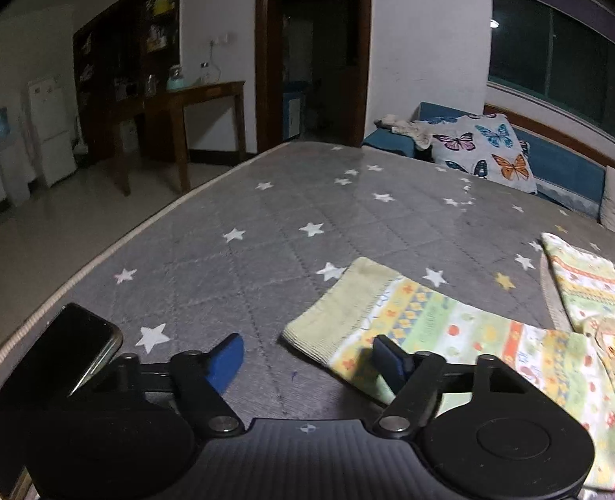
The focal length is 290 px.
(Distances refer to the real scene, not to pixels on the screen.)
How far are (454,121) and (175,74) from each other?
84.45 inches

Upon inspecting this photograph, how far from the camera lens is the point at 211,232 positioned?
11.40 inches

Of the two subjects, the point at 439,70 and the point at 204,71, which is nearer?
the point at 439,70

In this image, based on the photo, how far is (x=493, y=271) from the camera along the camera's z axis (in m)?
0.24

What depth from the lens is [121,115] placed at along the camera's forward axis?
163.0cm

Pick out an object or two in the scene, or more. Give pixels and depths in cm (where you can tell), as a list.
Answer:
- wooden side table (178, 143): 161.5 cm
- pale ribbed cuff (347, 307): 19.8 cm
- black phone (59, 362)

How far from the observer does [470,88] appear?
1.45 meters

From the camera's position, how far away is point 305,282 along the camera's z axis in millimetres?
228

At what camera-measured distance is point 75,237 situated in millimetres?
1603

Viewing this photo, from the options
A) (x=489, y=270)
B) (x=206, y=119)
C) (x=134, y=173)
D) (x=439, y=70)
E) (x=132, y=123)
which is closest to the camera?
(x=489, y=270)

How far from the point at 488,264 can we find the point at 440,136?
4.355ft

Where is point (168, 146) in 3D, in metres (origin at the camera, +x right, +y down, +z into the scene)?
(-1.428, -1.081, 2.651)

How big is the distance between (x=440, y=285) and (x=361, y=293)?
74 mm

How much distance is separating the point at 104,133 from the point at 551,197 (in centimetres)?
487.3

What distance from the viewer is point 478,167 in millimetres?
1225

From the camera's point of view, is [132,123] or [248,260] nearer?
[248,260]

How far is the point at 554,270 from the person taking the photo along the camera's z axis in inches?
9.58

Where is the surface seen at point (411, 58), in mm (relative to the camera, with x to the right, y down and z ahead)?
(653, -1238, 1496)
